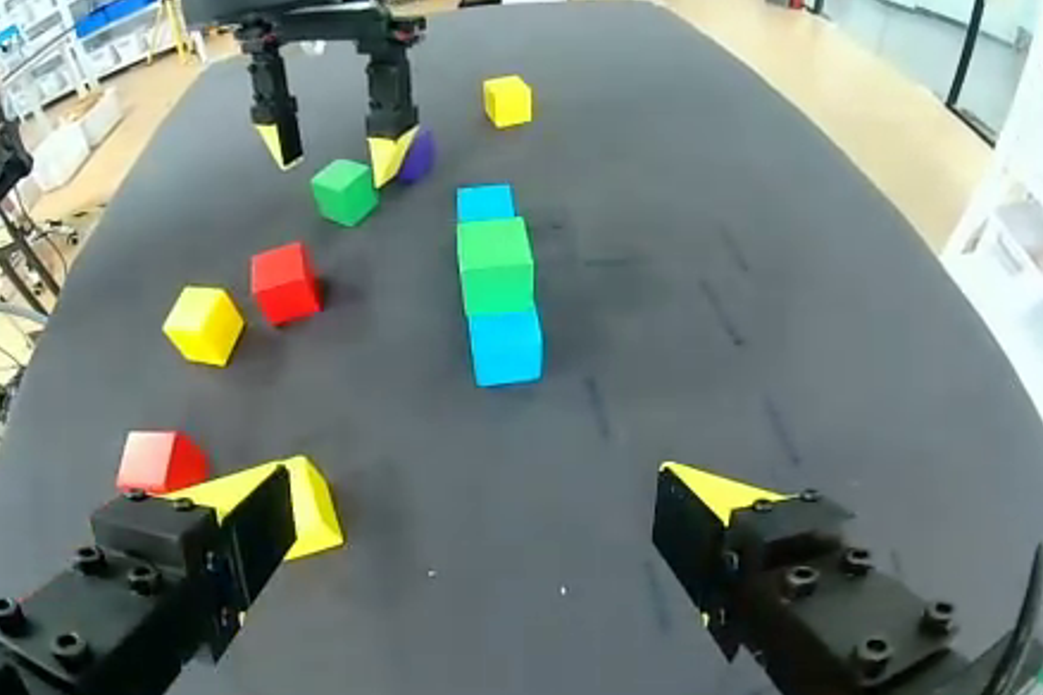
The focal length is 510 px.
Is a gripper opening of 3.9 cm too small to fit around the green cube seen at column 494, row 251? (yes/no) no
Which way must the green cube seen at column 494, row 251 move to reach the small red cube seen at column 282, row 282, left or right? left
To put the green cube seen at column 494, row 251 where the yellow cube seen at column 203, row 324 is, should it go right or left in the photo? left
